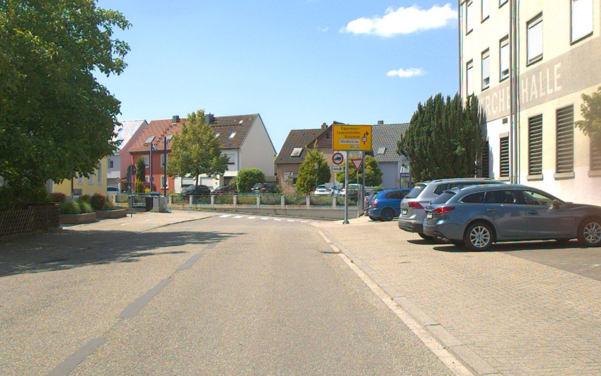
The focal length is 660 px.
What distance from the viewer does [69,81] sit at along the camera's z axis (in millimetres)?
21452

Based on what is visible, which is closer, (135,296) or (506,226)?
(135,296)

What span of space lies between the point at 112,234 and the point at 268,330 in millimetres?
19059

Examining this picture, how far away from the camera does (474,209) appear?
50.7ft

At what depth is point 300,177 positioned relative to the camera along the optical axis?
78.5 meters

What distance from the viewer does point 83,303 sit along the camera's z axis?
9.08 meters

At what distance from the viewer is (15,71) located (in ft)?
56.3

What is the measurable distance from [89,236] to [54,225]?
9.49 ft

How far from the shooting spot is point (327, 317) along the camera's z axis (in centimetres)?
809

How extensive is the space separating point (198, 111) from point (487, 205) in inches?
2263

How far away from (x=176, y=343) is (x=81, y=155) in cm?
1744

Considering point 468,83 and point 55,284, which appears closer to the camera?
point 55,284

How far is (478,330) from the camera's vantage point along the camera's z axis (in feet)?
23.2

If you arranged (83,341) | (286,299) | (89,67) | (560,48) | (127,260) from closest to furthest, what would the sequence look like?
(83,341) < (286,299) < (127,260) < (560,48) < (89,67)

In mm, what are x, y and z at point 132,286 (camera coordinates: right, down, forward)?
(-2678, 1491, 10653)

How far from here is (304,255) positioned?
51.4 ft

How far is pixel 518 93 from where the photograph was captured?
25.0 m

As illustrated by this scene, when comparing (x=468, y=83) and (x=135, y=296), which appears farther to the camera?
(x=468, y=83)

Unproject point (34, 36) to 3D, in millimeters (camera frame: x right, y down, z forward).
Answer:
(-8089, -4384, 20439)

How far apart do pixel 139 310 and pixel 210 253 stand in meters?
7.39

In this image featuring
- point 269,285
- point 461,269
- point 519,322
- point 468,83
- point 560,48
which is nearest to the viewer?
point 519,322

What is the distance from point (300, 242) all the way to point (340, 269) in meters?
6.73

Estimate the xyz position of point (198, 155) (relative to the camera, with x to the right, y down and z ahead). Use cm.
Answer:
(-1028, -311, 6721)
